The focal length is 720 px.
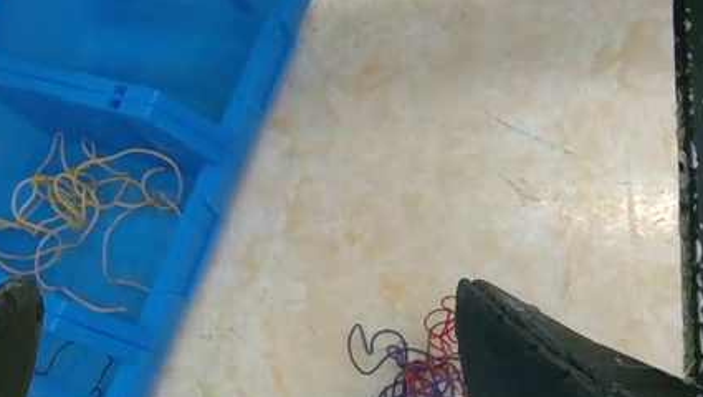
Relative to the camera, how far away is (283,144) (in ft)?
1.855

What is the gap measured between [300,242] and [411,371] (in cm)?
12.4

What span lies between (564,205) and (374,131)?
145 mm

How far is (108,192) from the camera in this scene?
58.1 cm

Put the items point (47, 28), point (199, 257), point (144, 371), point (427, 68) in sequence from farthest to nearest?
point (47, 28) > point (427, 68) > point (199, 257) > point (144, 371)

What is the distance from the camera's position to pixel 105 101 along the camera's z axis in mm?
481

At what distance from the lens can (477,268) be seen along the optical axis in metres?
0.498

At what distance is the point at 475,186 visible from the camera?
1.701ft

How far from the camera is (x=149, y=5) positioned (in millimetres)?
641

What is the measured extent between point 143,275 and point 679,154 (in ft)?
1.281

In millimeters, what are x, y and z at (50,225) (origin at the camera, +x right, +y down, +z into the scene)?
(-258, 23, 583)

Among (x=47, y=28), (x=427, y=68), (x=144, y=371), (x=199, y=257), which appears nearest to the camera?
(x=144, y=371)

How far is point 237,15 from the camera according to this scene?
60.8 cm

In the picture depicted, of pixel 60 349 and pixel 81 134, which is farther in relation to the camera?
pixel 81 134

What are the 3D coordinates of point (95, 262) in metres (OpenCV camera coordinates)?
(-0.211, 0.052, 0.564)

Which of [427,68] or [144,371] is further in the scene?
[427,68]

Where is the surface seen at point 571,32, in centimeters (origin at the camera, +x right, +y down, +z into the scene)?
(15.4, -11.9, 54.0)

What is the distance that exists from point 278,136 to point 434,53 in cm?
13.5

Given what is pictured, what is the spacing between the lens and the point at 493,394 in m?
0.130

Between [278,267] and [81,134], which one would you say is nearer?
[278,267]

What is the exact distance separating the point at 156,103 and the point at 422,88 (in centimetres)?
20.2

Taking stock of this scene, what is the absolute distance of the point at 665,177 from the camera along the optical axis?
49.1cm

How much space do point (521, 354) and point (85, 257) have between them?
515mm
